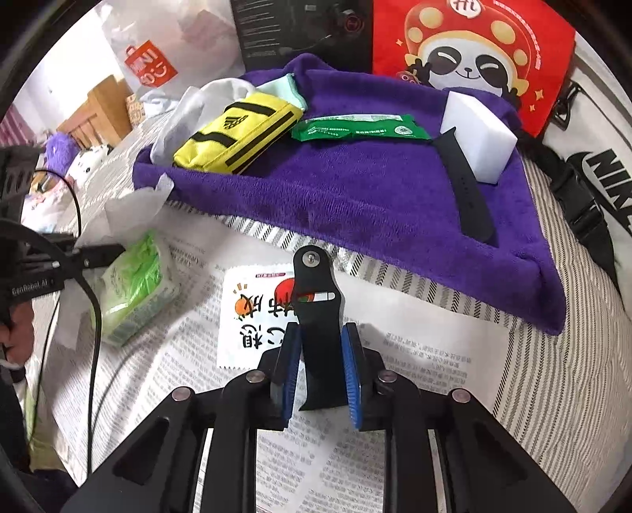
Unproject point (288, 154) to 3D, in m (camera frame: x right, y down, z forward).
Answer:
(-0.027, -0.096, 0.189)

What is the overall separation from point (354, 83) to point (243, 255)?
9.07 inches

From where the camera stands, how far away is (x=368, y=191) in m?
0.164

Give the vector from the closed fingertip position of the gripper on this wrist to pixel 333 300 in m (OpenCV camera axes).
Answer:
(0.006, -0.019, 0.001)

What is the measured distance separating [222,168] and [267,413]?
0.157 meters

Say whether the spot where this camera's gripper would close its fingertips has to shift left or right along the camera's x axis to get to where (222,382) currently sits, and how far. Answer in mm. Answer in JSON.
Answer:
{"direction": "left", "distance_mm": 56}

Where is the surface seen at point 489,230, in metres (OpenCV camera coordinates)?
(0.102, -0.023, 0.121)

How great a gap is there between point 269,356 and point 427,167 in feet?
0.586

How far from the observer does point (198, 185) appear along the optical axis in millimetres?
147

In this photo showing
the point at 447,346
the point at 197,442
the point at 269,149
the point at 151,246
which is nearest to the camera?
the point at 197,442

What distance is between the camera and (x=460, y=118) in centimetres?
15.3

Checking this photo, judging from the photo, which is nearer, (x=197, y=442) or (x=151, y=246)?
(x=197, y=442)

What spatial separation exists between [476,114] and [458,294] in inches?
5.49

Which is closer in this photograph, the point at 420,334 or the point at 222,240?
the point at 420,334

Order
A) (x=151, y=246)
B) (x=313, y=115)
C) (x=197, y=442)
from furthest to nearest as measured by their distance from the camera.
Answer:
(x=313, y=115) → (x=151, y=246) → (x=197, y=442)

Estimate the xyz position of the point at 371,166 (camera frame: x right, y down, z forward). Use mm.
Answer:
(40, -80, 176)

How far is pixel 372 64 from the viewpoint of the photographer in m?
0.222

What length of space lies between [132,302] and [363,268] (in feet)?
0.466

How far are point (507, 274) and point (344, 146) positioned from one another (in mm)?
160

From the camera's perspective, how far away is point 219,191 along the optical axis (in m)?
0.143

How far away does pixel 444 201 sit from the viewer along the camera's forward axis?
0.155 metres

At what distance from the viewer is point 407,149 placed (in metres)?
0.184

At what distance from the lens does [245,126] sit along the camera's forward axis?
0.536ft

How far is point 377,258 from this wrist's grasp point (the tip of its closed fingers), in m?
0.055

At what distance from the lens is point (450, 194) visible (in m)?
0.158

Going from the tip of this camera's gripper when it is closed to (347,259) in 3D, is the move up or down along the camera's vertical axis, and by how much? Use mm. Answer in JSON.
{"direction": "up", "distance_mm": 42}

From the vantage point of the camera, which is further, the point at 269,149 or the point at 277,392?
the point at 269,149
